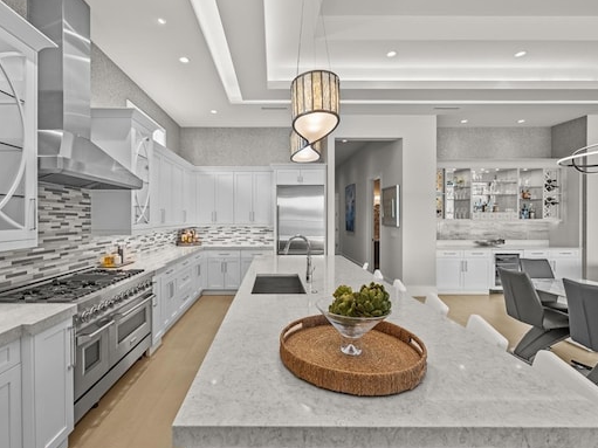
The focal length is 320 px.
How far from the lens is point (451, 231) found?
6.65 metres

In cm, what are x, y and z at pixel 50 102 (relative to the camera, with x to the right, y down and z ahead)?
(-179, -88, 215)

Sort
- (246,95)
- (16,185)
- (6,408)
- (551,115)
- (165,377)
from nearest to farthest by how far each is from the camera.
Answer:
(6,408)
(16,185)
(165,377)
(246,95)
(551,115)

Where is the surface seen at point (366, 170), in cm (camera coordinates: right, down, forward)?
(155, -127, 774)

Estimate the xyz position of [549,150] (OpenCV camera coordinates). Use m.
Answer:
(4.87, -1.45, 6.82)

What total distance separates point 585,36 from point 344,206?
6418mm

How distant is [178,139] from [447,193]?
5.24 meters

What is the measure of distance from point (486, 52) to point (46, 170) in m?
5.04

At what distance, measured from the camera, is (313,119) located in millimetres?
2025

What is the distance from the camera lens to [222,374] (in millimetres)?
1031

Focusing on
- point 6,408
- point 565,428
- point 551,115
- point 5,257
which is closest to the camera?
point 565,428

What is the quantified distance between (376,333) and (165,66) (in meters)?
3.73

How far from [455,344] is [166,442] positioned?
1.81m

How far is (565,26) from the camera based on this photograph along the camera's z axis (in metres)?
3.85

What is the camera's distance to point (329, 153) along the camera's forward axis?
18.6 feet

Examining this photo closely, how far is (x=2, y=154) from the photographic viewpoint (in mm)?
1639

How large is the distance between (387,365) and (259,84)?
415 centimetres

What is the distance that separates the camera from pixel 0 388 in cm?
134

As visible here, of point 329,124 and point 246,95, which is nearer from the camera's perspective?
point 329,124

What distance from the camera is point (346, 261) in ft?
12.5

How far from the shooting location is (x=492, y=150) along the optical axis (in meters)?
6.73

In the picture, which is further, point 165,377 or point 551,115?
point 551,115
